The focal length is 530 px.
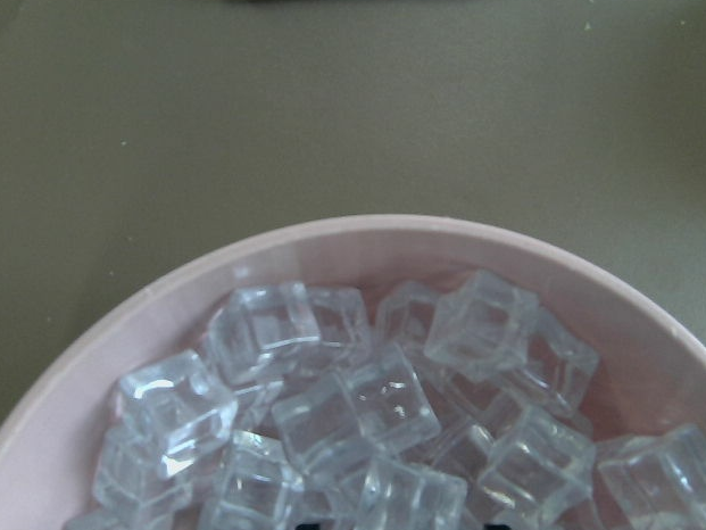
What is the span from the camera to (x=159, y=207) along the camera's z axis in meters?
0.217

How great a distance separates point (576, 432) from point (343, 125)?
5.82 inches

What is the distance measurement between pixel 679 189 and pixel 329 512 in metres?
0.200

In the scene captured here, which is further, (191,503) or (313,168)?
(313,168)

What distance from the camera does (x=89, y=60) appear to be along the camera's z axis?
22.2 centimetres

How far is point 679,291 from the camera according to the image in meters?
0.226

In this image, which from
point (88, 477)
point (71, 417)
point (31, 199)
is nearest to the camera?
point (71, 417)

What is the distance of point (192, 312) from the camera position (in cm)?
13.7

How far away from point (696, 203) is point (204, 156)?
21.6 cm

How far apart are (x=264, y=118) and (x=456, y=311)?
0.125 metres

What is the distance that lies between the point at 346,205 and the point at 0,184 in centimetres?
14.1

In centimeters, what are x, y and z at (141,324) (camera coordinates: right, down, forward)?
(-4.9, 1.4, 12.2)

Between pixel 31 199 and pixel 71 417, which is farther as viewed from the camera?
pixel 31 199

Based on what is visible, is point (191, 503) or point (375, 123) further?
point (375, 123)

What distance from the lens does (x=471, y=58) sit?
232 mm

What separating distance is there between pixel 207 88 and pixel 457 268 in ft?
0.466

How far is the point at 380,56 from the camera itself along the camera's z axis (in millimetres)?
229

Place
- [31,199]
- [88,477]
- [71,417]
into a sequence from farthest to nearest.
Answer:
[31,199], [88,477], [71,417]

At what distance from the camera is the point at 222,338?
147mm

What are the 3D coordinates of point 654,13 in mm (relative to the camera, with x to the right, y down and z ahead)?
(139, -116, 240)

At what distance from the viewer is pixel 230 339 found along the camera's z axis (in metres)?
0.147

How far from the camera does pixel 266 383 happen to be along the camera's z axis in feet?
0.509

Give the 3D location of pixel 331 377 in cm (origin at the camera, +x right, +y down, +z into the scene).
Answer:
(-0.7, 3.4, 16.2)
